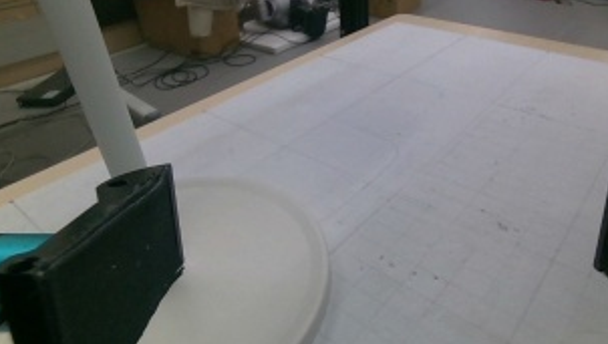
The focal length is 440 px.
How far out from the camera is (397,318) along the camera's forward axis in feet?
0.860

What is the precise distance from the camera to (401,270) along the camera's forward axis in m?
0.292

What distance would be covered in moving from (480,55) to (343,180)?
0.333m

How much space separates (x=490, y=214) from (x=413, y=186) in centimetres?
6.6

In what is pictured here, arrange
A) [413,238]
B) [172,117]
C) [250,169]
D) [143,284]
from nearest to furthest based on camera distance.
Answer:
[143,284] < [413,238] < [250,169] < [172,117]

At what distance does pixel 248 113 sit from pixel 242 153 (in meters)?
0.081

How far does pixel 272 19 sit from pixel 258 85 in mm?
2155

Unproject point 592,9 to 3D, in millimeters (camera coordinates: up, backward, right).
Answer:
(1099, -2725, 1945)

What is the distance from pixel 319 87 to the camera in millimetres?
533

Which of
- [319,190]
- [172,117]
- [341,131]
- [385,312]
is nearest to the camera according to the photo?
[385,312]

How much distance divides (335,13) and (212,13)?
0.834 meters

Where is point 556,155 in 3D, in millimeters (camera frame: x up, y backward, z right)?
(15, -379, 232)

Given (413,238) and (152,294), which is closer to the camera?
(152,294)

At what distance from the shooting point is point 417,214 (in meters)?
0.333

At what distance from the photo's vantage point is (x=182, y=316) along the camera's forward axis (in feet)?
0.878

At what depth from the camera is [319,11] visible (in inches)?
96.80

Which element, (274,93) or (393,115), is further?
(274,93)

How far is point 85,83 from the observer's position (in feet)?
0.686

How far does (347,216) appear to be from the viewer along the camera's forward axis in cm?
34.0

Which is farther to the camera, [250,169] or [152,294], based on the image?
[250,169]

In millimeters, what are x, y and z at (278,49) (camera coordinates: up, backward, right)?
(674, -2398, -132)

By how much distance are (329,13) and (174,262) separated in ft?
8.890

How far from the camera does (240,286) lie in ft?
0.926
